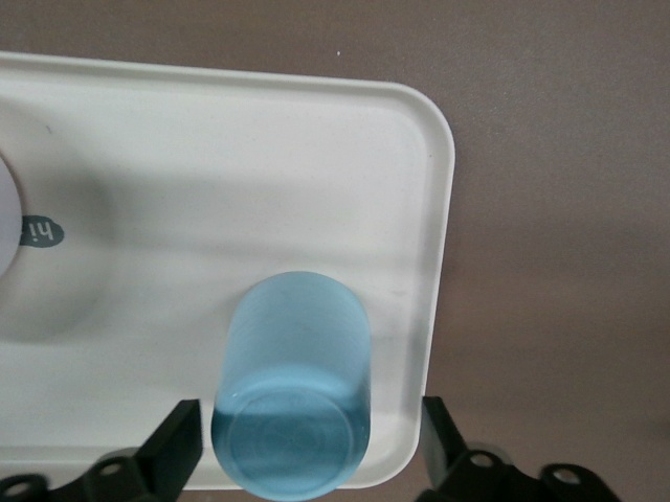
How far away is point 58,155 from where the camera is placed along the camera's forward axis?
18.7cm

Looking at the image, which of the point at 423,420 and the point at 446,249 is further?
the point at 446,249

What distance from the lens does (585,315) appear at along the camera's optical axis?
0.230 metres

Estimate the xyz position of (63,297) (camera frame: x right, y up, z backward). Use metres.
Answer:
(-0.139, -0.021, -0.204)

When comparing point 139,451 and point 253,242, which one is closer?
point 139,451

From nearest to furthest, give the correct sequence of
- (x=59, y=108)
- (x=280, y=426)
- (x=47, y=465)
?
(x=280, y=426) → (x=59, y=108) → (x=47, y=465)

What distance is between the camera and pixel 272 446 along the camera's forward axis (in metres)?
0.137

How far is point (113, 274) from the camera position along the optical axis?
203 millimetres

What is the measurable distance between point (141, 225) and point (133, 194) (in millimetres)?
16

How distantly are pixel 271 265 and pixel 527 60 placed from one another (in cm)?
16.0

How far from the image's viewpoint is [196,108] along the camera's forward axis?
0.614ft

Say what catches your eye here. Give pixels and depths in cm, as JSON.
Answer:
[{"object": "light blue cup", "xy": [296, 403], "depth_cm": 13.4}, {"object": "cream tray", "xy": [209, 156], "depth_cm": 19.3}]

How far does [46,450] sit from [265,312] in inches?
6.30

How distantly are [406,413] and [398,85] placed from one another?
0.583ft

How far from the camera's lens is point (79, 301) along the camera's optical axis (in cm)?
20.5

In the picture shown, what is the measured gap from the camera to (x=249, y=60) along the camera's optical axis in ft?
0.606

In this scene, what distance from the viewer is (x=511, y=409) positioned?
242 millimetres

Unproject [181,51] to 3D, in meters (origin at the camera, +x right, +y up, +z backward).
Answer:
(-0.071, 0.092, -0.182)
